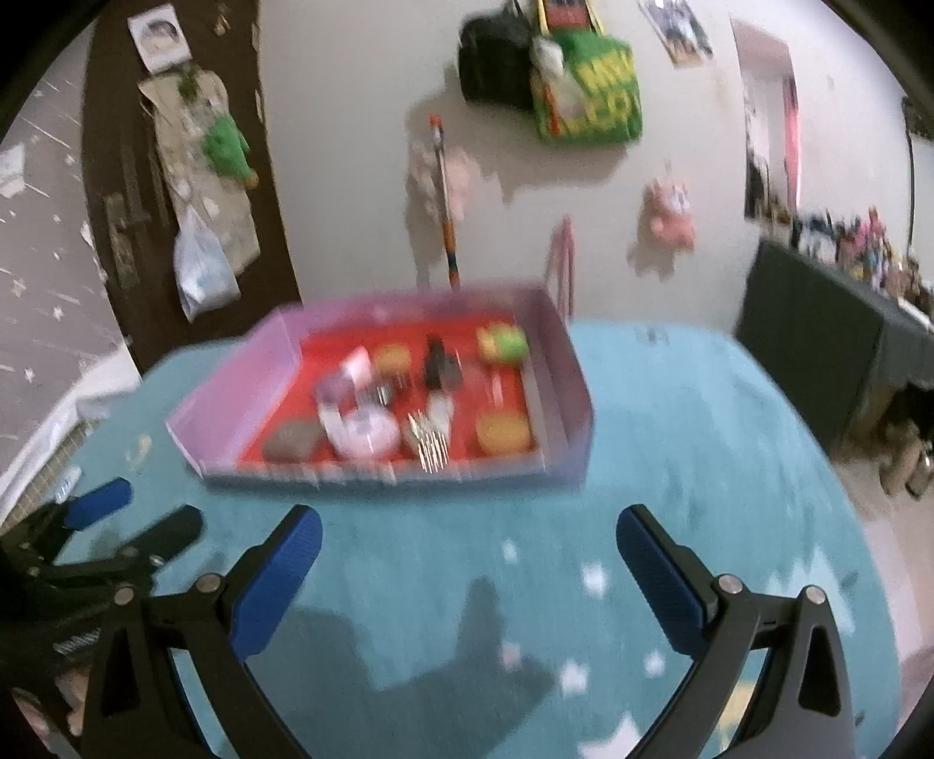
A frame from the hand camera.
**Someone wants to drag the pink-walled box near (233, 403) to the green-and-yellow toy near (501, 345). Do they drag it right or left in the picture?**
Right.

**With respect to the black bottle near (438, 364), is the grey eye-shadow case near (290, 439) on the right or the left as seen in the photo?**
Left.

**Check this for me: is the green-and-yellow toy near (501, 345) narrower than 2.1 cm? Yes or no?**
No.

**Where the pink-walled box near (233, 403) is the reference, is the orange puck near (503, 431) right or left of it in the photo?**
Right.

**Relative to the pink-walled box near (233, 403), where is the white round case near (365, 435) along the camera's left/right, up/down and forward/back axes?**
Right 15.8 cm, down 2.4 cm and back 4.7 cm.

